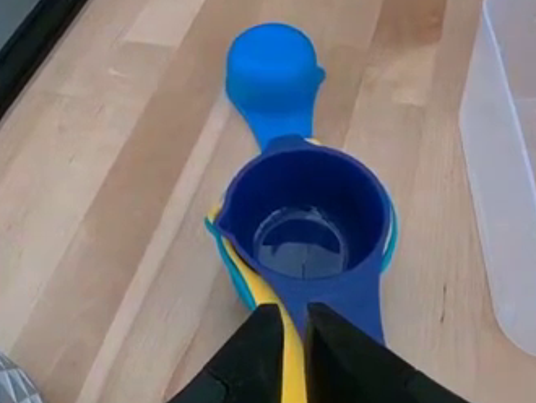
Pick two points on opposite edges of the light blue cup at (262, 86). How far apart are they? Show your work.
Actual span ≈ 7.0 cm
Endpoints: (227, 96), (324, 69)
Span in the image = √((324 − 227)² + (96 − 69)²) = 101 px
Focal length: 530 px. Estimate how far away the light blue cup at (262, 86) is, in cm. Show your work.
Distance = focal length × actual span / span in the image = 530 × 7.0 / 101 = 36.7 cm
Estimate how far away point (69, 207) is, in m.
0.329
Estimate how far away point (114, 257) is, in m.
0.308
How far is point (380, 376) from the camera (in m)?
0.073
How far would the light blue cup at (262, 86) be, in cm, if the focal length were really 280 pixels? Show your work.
Distance = focal length × actual span / span in the image = 280 × 7.0 / 101 = 19.4 cm
